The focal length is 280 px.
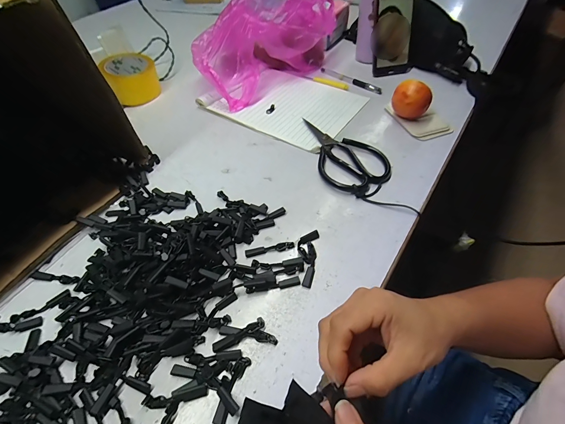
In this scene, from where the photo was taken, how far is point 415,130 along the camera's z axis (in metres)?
0.45

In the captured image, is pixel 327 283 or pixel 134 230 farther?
pixel 134 230

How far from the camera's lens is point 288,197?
1.281 feet

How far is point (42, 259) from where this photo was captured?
0.34m

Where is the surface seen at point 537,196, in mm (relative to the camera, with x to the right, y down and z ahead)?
(1347, -79, 1487)

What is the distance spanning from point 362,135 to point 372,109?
7.7 centimetres

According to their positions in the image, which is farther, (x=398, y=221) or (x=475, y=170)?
(x=475, y=170)

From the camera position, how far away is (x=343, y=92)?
0.55m

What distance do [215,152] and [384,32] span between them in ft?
1.29

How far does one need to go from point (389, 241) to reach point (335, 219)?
70mm

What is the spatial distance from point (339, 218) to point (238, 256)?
0.14 m

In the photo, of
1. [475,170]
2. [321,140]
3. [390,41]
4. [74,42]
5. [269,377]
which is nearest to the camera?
[269,377]

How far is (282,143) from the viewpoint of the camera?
46.4 cm

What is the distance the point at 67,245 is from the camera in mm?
363

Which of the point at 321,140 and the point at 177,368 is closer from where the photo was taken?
the point at 177,368

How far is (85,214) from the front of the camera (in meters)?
0.38

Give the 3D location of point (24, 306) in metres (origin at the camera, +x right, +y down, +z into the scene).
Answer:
(-0.287, 0.105, 0.313)

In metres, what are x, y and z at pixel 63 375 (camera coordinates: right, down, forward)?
(-0.208, 0.155, 0.267)

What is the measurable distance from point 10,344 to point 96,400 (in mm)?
123

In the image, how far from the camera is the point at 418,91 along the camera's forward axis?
1.404 ft

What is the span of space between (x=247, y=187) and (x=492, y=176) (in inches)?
75.55

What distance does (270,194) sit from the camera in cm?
39.6

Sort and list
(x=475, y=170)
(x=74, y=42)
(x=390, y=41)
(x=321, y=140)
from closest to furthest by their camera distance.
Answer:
1. (x=74, y=42)
2. (x=321, y=140)
3. (x=390, y=41)
4. (x=475, y=170)
